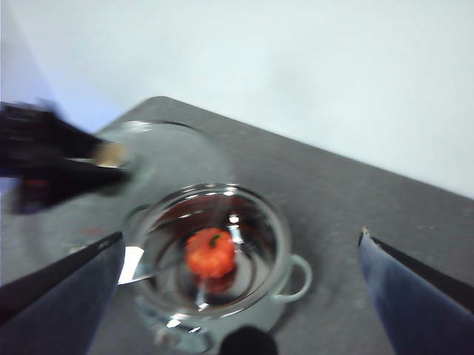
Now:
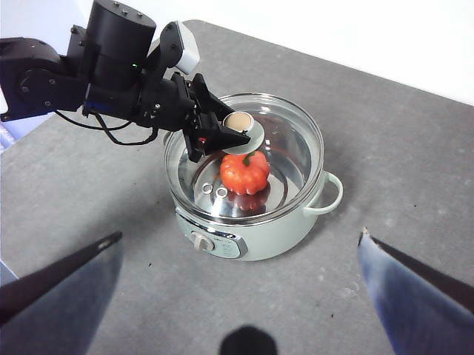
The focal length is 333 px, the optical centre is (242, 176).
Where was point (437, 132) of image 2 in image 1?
[395, 208]
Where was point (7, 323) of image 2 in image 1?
on the gripper
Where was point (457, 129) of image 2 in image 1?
[413, 204]
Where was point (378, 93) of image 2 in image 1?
[338, 170]
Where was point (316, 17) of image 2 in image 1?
[277, 100]
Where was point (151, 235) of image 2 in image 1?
[105, 328]
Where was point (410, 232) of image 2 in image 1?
hidden
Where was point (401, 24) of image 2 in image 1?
[354, 109]
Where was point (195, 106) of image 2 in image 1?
moved
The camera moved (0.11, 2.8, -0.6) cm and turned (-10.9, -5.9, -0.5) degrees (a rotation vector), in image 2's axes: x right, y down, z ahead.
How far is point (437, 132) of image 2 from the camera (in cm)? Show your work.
Same point in image 1: (395, 208)
Lens distortion: small
Corrected for the turn = (395, 208) rotated by (10.9, 5.9, 0.5) degrees = (439, 146)
Shift in y = 146 - 132 = 14 px
Pixels from centre = 146 - 176 = -30 px
Depth = (focal length * move down - pixels from centre * move ahead) / shift = (333 * 2.8 - (-30) * (-0.6)) / 14 = (932.4 - 18) / 14 = 914.4 / 14 = 65.3 cm
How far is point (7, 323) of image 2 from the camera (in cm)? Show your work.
Same point in image 1: it moves with the camera, so can't triangulate
Depth: about 7.0 cm
